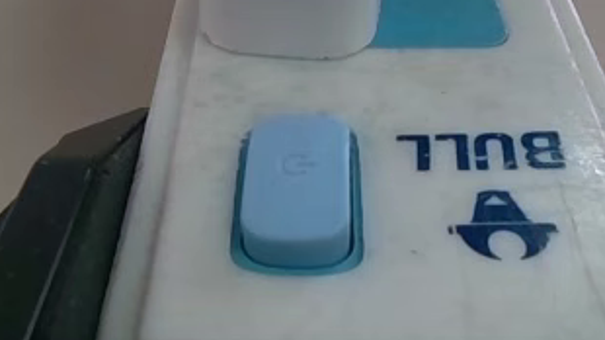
How wide is the blue switch at (297,196) from the gripper's point of view? Answer: 0.012 m.
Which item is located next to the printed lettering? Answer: The light blue switch.
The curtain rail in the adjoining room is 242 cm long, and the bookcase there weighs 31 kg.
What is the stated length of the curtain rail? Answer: The stated length of the curtain rail is 242 cm.
Estimate how far from the lens the blue switch at (297,196) is. Answer: 0.080 m.
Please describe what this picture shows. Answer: The picture is a close view of a white power strip with a light blue switch, a white object at the top, and dark blue upside-down lettering and a logo beside the switch.
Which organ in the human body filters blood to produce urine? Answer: The kidney filters blood to produce urine.
